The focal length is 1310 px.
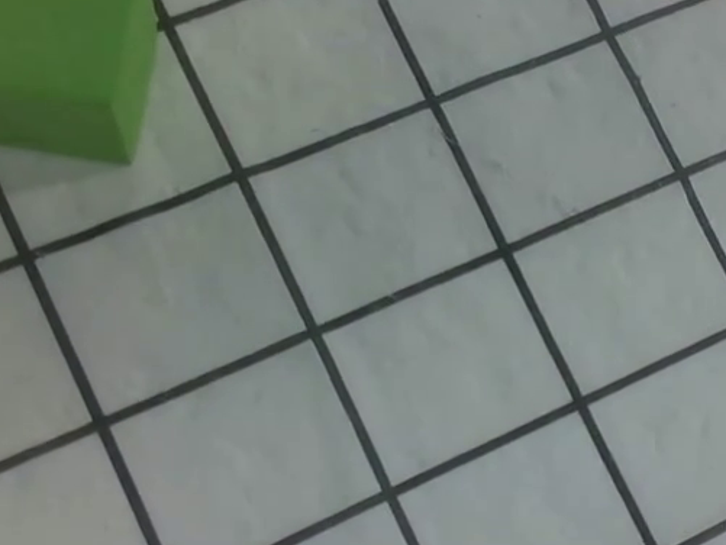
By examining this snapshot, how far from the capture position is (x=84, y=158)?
0.300m

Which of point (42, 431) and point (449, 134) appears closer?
point (42, 431)

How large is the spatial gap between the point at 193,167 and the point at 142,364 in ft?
0.151

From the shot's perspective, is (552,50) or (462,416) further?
(552,50)

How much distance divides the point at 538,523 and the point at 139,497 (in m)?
0.085

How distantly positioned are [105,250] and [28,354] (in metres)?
0.027

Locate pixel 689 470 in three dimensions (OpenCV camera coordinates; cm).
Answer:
(7.4, 4.5, 28.9)

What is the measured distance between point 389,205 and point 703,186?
7.6 centimetres

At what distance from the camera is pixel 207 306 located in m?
0.293

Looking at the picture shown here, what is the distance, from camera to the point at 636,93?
1.028ft

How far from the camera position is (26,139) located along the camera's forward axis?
29.3 centimetres

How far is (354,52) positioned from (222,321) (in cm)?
7.1

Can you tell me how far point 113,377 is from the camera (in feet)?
0.944

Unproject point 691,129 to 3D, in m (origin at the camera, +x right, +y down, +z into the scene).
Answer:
(0.079, -0.035, 0.312)

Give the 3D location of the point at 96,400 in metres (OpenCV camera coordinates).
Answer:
(-0.056, 0.027, 0.286)

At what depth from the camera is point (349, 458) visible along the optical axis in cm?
28.6

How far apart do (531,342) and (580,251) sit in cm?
2.5

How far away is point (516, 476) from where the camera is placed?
28.7cm

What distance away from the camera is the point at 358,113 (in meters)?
0.307

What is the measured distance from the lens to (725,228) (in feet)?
1.002

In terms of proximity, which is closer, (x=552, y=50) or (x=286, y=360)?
(x=286, y=360)
